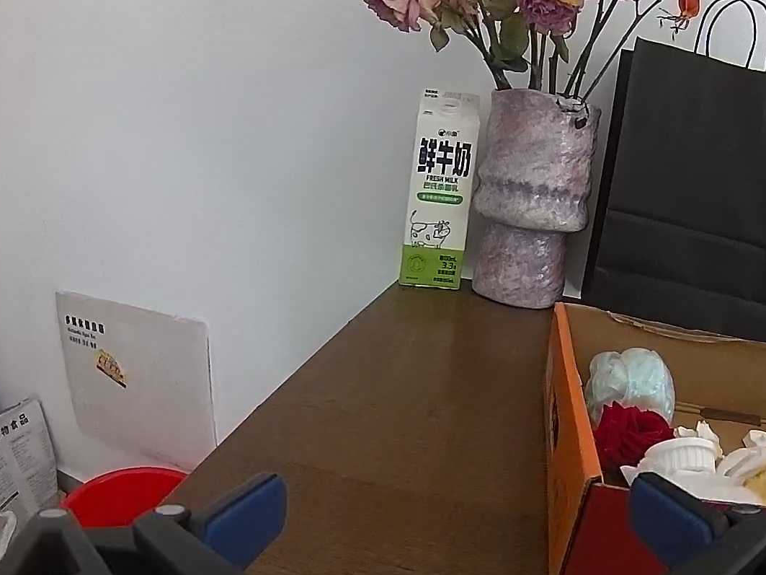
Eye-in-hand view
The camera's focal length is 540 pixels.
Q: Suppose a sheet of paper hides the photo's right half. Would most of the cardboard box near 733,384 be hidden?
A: yes
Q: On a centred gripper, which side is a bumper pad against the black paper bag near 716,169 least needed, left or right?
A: left
